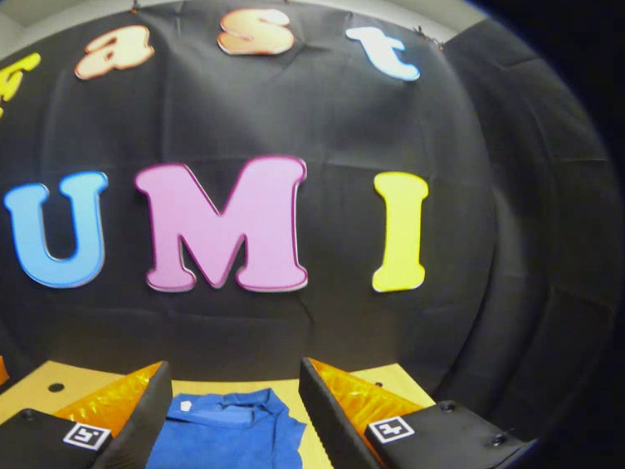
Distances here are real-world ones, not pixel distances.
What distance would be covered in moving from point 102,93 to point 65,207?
345 mm

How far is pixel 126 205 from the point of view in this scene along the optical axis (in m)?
0.450

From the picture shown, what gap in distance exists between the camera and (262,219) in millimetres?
517

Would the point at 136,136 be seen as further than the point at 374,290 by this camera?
No

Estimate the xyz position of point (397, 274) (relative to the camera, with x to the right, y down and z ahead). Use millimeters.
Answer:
(214, 103, 624)

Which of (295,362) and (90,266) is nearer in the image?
(90,266)

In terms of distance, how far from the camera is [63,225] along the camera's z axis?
0.403 metres

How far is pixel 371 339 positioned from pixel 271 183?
502 mm

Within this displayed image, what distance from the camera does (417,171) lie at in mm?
627

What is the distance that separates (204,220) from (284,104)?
0.344 m

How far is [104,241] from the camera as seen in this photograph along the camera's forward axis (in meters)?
0.442

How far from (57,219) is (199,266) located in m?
0.378

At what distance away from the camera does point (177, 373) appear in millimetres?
530

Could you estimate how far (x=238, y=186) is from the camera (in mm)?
502

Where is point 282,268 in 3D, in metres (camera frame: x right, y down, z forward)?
(-0.060, 0.079, 0.540)

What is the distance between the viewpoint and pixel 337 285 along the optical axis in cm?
58.4

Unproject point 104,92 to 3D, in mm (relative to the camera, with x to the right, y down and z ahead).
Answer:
(-457, -427, 414)

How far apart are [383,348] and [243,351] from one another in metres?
0.385

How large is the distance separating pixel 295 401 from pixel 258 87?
0.832 m

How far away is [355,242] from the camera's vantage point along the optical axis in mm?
582

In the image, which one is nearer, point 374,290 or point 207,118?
point 207,118
